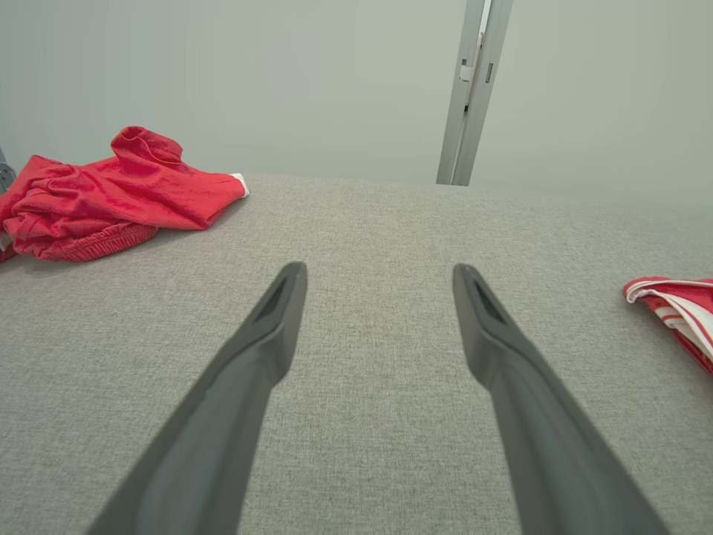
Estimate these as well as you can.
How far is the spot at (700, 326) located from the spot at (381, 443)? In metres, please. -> 0.226 meters
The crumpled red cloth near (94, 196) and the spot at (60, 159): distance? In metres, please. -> 0.706 meters
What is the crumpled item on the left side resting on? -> It is resting on a grey, fabric-textured surface.
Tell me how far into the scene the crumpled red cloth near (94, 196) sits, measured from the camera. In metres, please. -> 0.305 meters
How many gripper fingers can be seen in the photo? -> Two gripper fingers can be seen.
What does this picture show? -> Two gripper fingers reach over a grey textured surface with a bunched red cloth on the left and a red and white cloth at the right edge, in front of a pale wall or panel.
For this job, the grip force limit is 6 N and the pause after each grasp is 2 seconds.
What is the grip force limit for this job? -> 6 N
